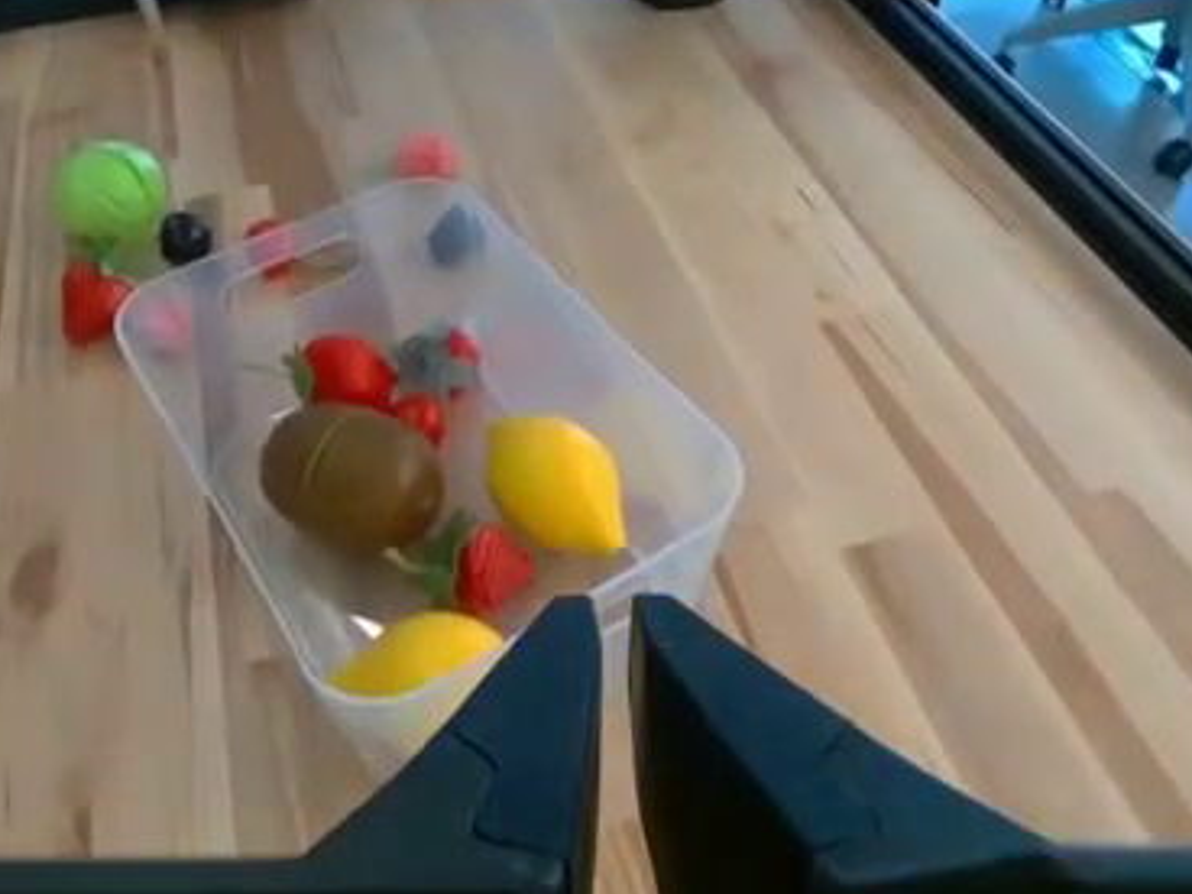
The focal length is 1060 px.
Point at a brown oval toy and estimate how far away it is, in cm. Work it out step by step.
Pixel: (348, 468)
Opposite edges: (269, 435), (434, 517)
Apparent span = √((434 − 269)² + (517 − 435)²) = 184 px
True span ≈ 6.4 cm
Depth = focal length × true span / apparent span = 1060 × 6.4 / 184 = 36.9 cm
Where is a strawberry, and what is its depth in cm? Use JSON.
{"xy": [95, 293], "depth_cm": 46.3}
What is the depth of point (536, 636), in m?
0.093
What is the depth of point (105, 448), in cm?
43.3
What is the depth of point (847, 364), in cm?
44.7
